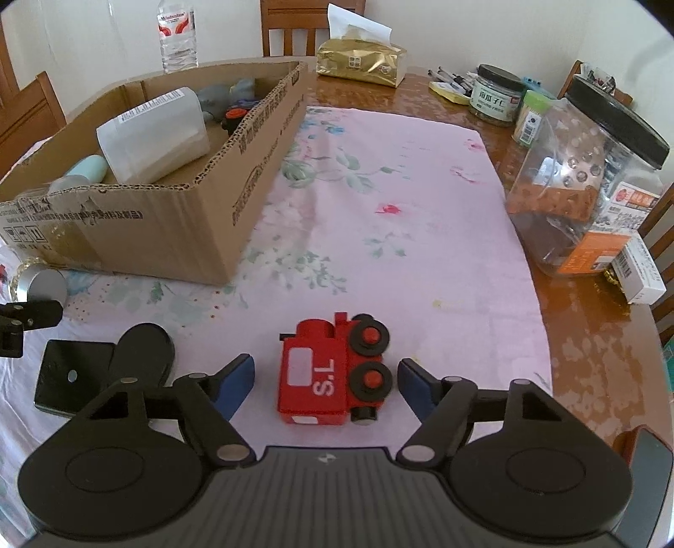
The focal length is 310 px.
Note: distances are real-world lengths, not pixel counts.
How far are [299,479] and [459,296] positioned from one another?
0.17 m

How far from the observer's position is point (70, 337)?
16.1cm

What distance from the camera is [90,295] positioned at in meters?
0.18

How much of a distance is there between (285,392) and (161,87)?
0.38m

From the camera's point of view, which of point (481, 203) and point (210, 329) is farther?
point (481, 203)

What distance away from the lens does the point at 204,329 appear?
0.560ft

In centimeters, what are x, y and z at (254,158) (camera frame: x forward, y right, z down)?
(18.3, -4.5, -8.3)

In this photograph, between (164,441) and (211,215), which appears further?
(211,215)

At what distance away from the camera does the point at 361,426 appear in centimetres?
14.2

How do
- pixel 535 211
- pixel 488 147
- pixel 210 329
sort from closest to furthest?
pixel 210 329 < pixel 535 211 < pixel 488 147

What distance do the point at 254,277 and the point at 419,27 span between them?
1.24 m

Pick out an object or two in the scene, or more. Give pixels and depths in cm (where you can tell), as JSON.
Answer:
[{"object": "small carton", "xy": [640, 269]}, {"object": "gold tissue pack", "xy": [362, 58], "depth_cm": 37.5}, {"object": "water bottle", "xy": [177, 38]}, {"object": "red toy train", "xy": [332, 371], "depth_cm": 12.5}]

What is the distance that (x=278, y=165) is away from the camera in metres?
0.24

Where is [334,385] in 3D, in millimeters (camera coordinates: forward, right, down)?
(121, 3, 38)

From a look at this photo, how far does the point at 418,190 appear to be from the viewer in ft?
0.81

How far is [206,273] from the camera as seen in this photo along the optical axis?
17.1 centimetres

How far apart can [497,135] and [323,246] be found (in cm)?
31.1

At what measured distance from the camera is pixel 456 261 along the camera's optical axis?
0.20 meters
